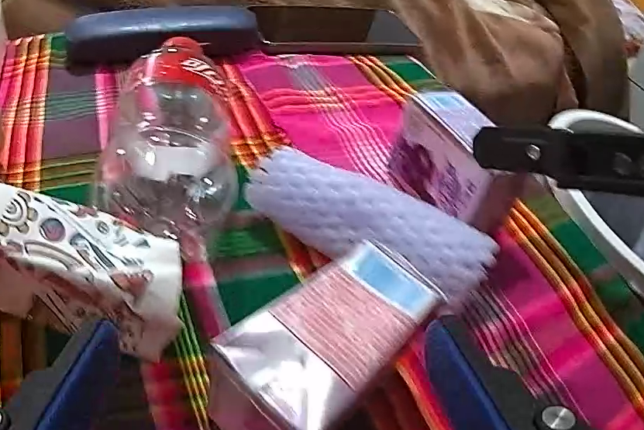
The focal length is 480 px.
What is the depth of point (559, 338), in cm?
19.3
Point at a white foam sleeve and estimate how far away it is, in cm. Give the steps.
Pixel: (366, 216)
Endpoints: (250, 173), (486, 277)
Size in the image = √((486 - 250)² + (277 - 173)²) = 258 px
Real size ≈ 11.3 cm
Depth = focal length × real size / size in the image = 480 × 11.3 / 258 = 21.0 cm
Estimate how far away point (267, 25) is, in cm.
38.0
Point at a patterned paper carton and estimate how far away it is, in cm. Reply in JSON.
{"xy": [72, 263], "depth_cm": 13.2}
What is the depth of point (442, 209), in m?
0.223
